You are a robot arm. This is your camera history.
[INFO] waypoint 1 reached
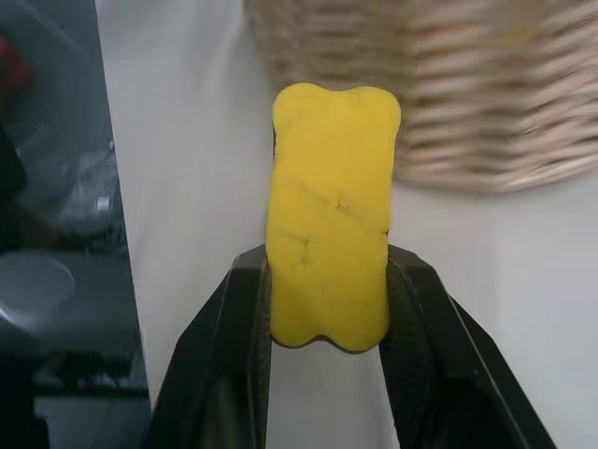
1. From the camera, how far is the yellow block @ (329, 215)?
Around 8.5cm
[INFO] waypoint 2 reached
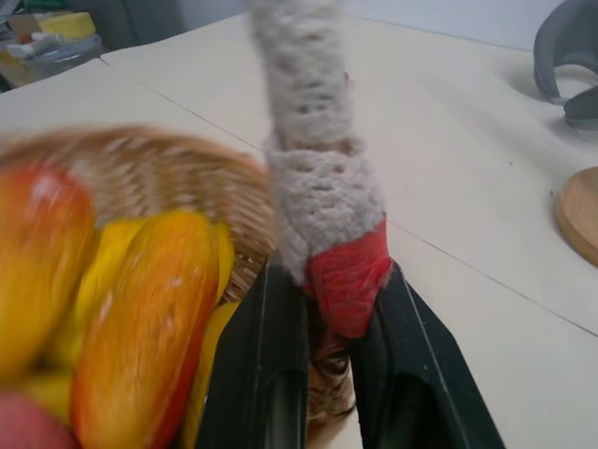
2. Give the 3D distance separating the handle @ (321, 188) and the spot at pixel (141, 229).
Around 12.9cm
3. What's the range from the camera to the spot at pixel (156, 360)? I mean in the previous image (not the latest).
Around 16.6cm
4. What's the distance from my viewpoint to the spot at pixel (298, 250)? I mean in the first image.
Around 8.4cm
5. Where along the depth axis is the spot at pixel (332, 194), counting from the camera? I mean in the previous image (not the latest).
Around 8.6cm
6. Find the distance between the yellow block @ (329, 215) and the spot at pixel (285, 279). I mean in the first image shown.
Around 1.7cm
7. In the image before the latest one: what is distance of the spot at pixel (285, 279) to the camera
Around 8.3cm
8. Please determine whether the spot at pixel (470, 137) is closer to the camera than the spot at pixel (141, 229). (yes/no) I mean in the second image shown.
No
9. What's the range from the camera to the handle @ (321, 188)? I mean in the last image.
Around 6.0cm
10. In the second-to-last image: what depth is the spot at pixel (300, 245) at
Around 8.4cm
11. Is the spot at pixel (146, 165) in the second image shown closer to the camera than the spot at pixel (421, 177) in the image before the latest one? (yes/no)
No
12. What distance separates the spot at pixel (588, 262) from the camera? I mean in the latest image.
Around 25.9cm
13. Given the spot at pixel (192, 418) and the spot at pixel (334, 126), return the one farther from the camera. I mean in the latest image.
The spot at pixel (192, 418)
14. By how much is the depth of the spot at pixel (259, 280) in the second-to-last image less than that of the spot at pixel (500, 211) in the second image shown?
22.8cm
